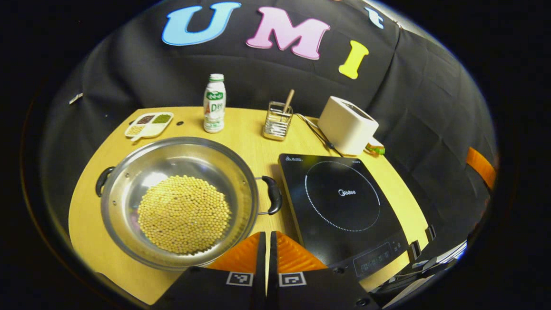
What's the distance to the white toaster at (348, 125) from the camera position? 45.7cm.
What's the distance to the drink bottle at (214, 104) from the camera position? 37.8cm.
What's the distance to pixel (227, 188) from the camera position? 26.7cm.
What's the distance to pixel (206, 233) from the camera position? 19.8cm.
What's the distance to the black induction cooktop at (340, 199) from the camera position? 27.2cm.
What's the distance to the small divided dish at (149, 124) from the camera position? 38.1cm.
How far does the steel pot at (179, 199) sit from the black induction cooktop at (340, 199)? 31.3cm.
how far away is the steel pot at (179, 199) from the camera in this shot 23.0cm.
